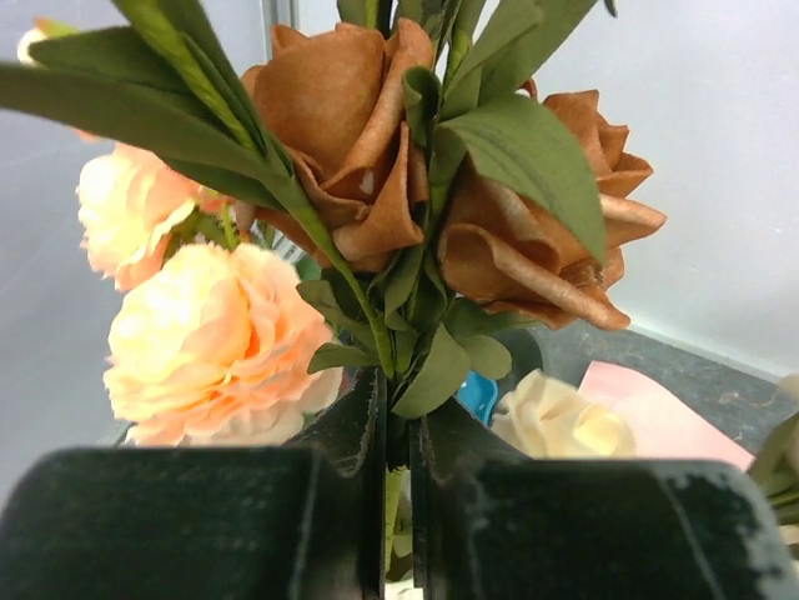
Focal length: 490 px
A person stands in front of the camera, facing it. Which of their hands, right or left, is nearer to the peach bloom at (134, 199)?
[1] right
[2] left
1
A horizontal line sweeps down the photo from the top edge. Which of the peach bloom or the blue-rimmed disc does it touch first?
[1] the blue-rimmed disc
[2] the peach bloom
2
From the camera's angle, does the peach bloom head right if it's pushed away from the blue-rimmed disc?
[1] no
[2] yes
1
Which wording, closer to or farther from, turns 'the blue-rimmed disc is ___ the lens than the peach bloom' into an incorrect statement?
[1] closer to
[2] farther from
1
If the two were slid sideways, each keeping its distance from the camera, until they overlapped in the picture, which of the peach bloom or the blue-rimmed disc would be on top?
[1] the blue-rimmed disc
[2] the peach bloom
2
